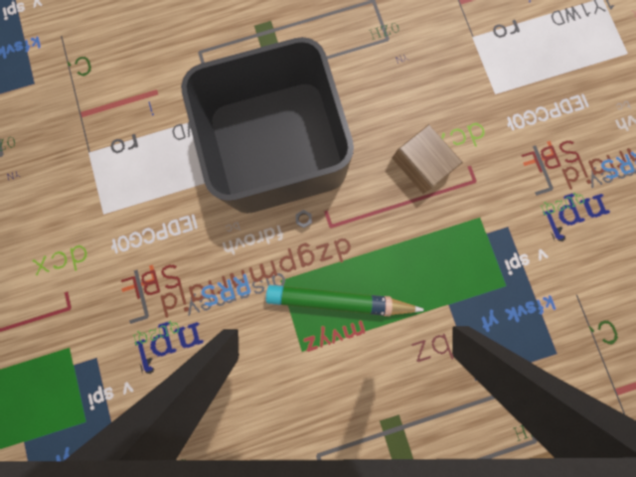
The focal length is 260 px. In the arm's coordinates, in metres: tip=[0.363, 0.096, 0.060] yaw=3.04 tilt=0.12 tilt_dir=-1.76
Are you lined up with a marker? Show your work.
Marker: pixel (336, 301)
Going straight down, the gripper lands at: (334, 309)
Error right in the picture ≈ 0.000 m
Error up in the picture ≈ 0.008 m
Picture right, in the arm's axes = (cos(yaw), sin(yaw)) = (cos(3.04), sin(3.04)) = (-0.995, 0.101)
Picture up, in the arm's axes = (-sin(yaw), cos(yaw)) = (-0.101, -0.995)
Move = error right * picture right + error up * picture up = 0.000 * (-0.995, 0.101) + 0.008 * (-0.101, -0.995) = (-0.001, -0.008) m
New position = tip + move = (0.363, 0.096) + (-0.001, -0.008) = (0.362, 0.088) m
Distance to move = sqrt((-0.001)^2 + (-0.008)^2) = 0.008 m
Lined up (within 0.02 m)? 0.008 < 0.02, so yes
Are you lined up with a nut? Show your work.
Nut: pixel (303, 213)
Going straight down, the gripper lands at: (334, 309)
Error right in the picture ≈ -0.024 m
Error up in the picture ≈ 0.079 m
Picture right, in the arm's axes = (cos(yaw), sin(yaw)) = (cos(3.04), sin(3.04)) = (-0.995, 0.101)
Picture up, in the arm's axes = (-sin(yaw), cos(yaw)) = (-0.101, -0.995)
Move = error right * picture right + error up * picture up = -0.024 * (-0.995, 0.101) + 0.079 * (-0.101, -0.995) = (0.016, -0.081) m
New position = tip + move = (0.363, 0.096) + (0.016, -0.081) = (0.379, 0.015) m
Distance to move = sqrt(0.016^2 + (-0.081)^2) = 0.083 m
Lined up (within 0.02 m)? 0.083 >= 0.02, so no
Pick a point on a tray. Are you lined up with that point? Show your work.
Tray: pixel (268, 125)
Going straight down, the gripper lands at: (334, 309)
Error right in the picture ≈ -0.053 m
Error up in the picture ≈ 0.156 m
Picture right, in the arm's axes = (cos(yaw), sin(yaw)) = (cos(3.04), sin(3.04)) = (-0.995, 0.101)
Picture up, in the arm's axes = (-sin(yaw), cos(yaw)) = (-0.101, -0.995)
Move = error right * picture right + error up * picture up = -0.053 * (-0.995, 0.101) + 0.156 * (-0.101, -0.995) = (0.037, -0.161) m
New position = tip + move = (0.363, 0.096) + (0.037, -0.161) = (0.400, -0.065) m
Distance to move = sqrt(0.037^2 + (-0.161)^2) = 0.165 m
Lined up (within 0.02 m)? 0.165 >= 0.02, so no
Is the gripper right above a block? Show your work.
Block: pixel (426, 159)
Going straight down, the gripper lands at: (334, 309)
Error right in the picture ≈ 0.074 m
Error up in the picture ≈ 0.116 m
Picture right, in the arm's axes = (cos(yaw), sin(yaw)) = (cos(3.04), sin(3.04)) = (-0.995, 0.101)
Picture up, in the arm's axes = (-sin(yaw), cos(yaw)) = (-0.101, -0.995)
Move = error right * picture right + error up * picture up = 0.074 * (-0.995, 0.101) + 0.116 * (-0.101, -0.995) = (-0.085, -0.108) m
New position = tip + move = (0.363, 0.096) + (-0.085, -0.108) = (0.278, -0.012) m
Distance to move = sqrt((-0.085)^2 + (-0.108)^2) = 0.137 m
Lined up (within 0.02 m)? 0.137 >= 0.02, so no
